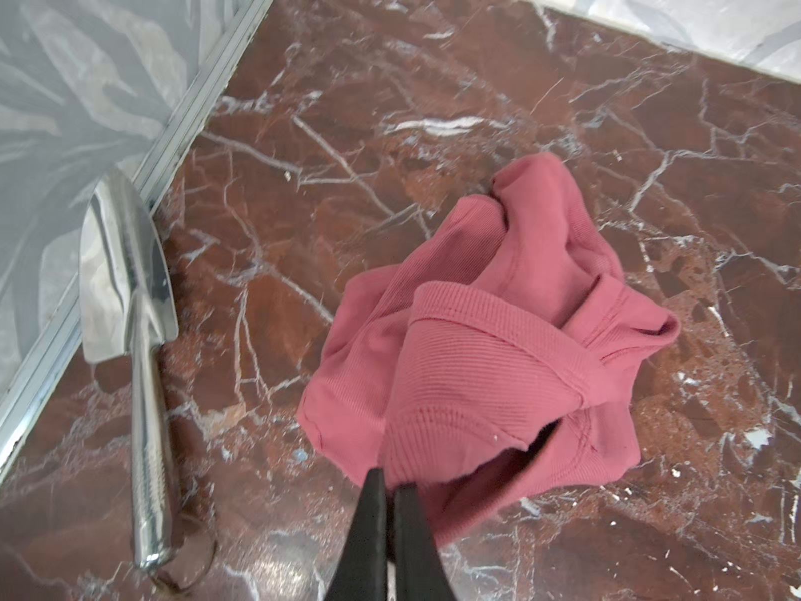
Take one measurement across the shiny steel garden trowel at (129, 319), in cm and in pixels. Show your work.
Actual size ≈ 28.7 cm
Endpoints: (120, 169), (144, 568)
Apparent size = √((144 − 120)² + (568 − 169)²) = 400 px
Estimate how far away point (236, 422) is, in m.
0.262
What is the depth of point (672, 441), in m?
0.271
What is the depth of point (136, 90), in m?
0.340
